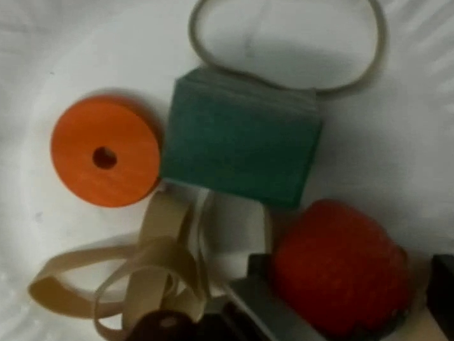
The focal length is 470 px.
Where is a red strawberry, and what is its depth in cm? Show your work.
Pixel: (335, 264)
Opposite edges: (290, 225), (396, 322)
Size in the image = √((396 - 290)² + (322 - 225)²) = 144 px
True size ≈ 4.3 cm
Distance = focal length × true size / size in the image = 470 × 4.3 / 144 = 14.0 cm
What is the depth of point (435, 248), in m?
0.171
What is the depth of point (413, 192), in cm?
16.6
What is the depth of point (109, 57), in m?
0.151
